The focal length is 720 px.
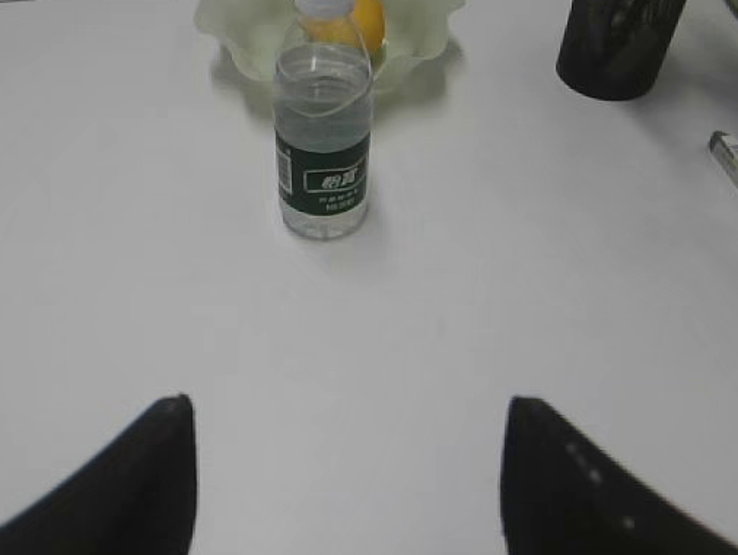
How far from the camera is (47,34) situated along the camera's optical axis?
610mm

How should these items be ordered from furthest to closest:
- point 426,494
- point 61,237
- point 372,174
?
point 372,174, point 61,237, point 426,494

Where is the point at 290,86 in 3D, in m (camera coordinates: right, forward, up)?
(-0.043, 0.388, 0.104)

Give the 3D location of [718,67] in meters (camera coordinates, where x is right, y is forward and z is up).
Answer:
(0.285, 0.604, 0.172)

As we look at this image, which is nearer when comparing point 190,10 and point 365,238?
point 365,238

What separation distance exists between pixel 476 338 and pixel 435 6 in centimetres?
29.4

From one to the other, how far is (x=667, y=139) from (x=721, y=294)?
145 mm

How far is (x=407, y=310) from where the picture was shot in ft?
1.43

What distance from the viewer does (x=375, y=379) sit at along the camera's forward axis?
1.322 ft

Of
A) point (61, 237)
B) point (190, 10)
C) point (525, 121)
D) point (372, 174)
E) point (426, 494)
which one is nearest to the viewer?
point (426, 494)

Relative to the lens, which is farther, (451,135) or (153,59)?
(153,59)

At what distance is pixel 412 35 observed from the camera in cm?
59.9

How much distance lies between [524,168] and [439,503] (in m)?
0.26

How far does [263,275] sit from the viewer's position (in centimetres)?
44.7

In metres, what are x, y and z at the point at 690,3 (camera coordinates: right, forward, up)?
(0.291, 0.667, 0.249)

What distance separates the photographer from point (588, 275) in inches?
17.99

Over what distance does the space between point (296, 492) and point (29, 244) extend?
0.24m

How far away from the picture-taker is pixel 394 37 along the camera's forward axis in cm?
61.3

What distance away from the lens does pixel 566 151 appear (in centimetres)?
53.2

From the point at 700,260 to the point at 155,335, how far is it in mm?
341

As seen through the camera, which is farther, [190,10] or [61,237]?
[190,10]

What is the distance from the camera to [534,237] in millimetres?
476

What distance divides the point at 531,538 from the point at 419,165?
0.43 metres
